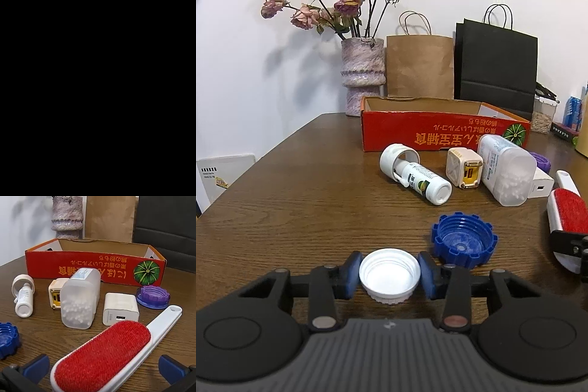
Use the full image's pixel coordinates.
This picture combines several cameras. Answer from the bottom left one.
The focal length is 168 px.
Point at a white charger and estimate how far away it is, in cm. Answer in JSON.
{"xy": [120, 309], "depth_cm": 23.1}
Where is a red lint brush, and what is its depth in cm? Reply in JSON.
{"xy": [104, 356], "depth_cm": 15.4}
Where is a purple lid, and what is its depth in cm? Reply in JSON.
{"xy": [153, 296], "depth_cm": 28.6}
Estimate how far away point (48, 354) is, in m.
0.187
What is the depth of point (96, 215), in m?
0.586
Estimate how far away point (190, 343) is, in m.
0.221
